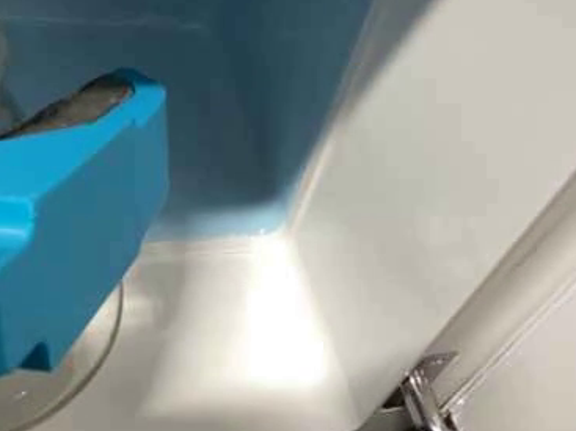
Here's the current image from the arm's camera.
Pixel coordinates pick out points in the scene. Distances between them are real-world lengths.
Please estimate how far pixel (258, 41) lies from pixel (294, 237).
3.2 inches
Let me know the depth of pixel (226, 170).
10.9 inches
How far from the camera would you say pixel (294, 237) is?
10.0 inches
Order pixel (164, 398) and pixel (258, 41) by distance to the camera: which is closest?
pixel (164, 398)
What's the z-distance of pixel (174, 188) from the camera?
10.5 inches
